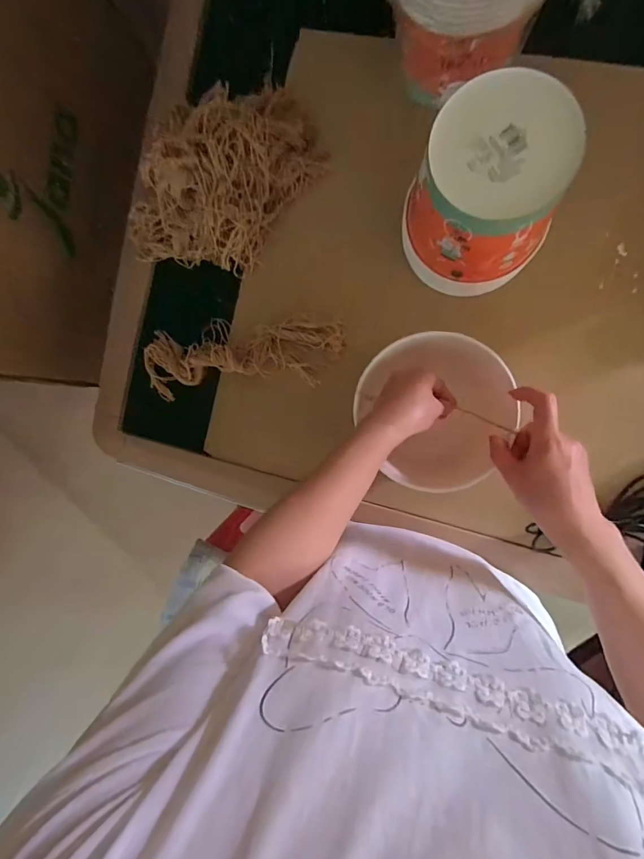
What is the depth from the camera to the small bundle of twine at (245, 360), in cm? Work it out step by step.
Opposite edges: (143, 366), (344, 339)
Physical span across the view: about 27.9 cm
Span in pixels = sqrt((344 - 143)^2 + (366 - 339)^2) = 203 px
Focal length: about 420 px
Depth = focal length * physical span / span in pixels = 420 * 27.9 / 203 = 57.7 cm
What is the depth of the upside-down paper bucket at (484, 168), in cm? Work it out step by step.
Opposite edges: (542, 72), (435, 290)
Physical span across the view: about 25.0 cm
Span in pixels = sqrt((542 - 435)^2 + (290 - 72)^2) = 243 px
Depth = focal length * physical span / span in pixels = 420 * 25.0 / 243 = 43.2 cm
